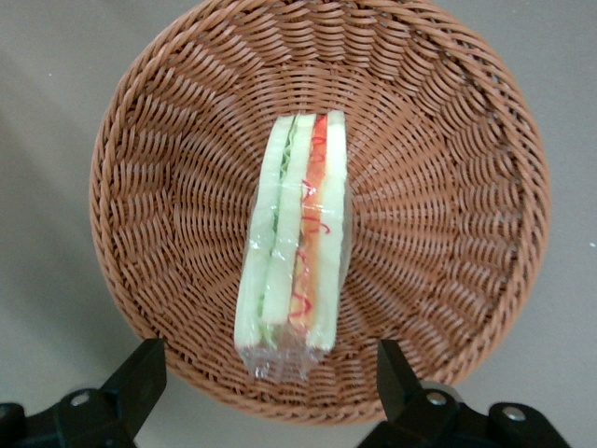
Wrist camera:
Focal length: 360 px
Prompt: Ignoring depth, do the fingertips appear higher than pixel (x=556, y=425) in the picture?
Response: Yes.

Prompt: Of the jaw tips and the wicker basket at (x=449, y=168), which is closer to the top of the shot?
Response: The wicker basket at (x=449, y=168).

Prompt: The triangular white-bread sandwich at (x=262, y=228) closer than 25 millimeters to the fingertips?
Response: no

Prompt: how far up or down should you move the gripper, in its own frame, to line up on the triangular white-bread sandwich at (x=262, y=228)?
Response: Up: 4.8 centimeters.

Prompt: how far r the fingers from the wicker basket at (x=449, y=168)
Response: Approximately 17.6 centimeters.

